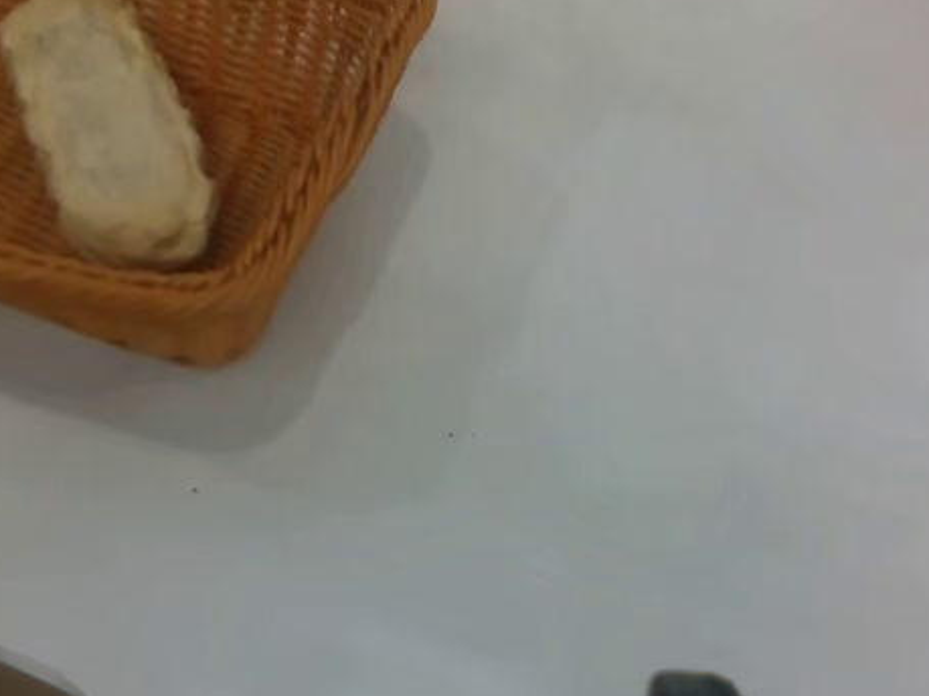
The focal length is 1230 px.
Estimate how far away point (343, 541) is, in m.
0.463
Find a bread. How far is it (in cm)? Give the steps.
Pixel: (112, 130)
Endpoints: (38, 152), (179, 100)
Size in the image = √((179 - 38)² + (152 - 100)²) = 150 px
Physical size ≈ 5.9 cm
Distance from the camera = focal length × physical size / size in the image = 1230 × 5.9 / 150 = 48.4 cm
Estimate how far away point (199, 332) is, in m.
0.438
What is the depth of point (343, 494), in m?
0.473
